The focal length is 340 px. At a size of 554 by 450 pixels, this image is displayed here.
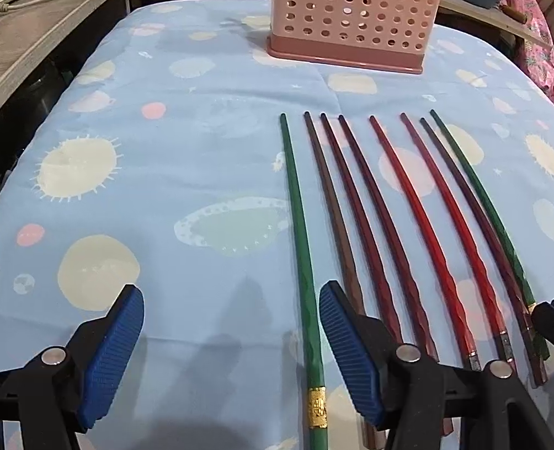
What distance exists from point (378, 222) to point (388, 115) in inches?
4.85

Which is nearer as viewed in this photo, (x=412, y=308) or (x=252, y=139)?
(x=412, y=308)

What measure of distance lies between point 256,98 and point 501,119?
0.281m

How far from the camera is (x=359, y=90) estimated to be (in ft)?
0.974

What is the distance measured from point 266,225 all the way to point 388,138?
0.135 meters

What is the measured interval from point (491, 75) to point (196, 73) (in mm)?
422

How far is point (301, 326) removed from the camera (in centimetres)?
16.5

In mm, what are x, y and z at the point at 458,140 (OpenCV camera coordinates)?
(171, -73, 275)

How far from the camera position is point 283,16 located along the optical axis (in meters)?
0.297

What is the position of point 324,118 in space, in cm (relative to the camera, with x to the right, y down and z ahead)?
(4.0, -8.5, 26.4)

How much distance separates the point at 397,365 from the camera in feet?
0.254

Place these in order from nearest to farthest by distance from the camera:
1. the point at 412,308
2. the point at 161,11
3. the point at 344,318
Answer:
the point at 344,318 < the point at 412,308 < the point at 161,11

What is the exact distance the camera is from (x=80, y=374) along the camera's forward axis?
67mm

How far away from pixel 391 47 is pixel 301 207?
0.796ft

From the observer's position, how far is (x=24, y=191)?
18.9cm

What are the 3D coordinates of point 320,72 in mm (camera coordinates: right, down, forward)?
(47, -148, 308)

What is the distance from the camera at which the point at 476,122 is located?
0.984 ft

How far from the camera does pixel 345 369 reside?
3.81 inches

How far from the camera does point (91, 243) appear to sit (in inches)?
6.91

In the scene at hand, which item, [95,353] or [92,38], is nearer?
[95,353]

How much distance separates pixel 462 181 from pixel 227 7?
0.407 metres

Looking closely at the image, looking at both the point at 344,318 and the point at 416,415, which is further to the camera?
the point at 344,318

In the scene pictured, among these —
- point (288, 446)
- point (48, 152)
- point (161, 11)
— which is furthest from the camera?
point (161, 11)
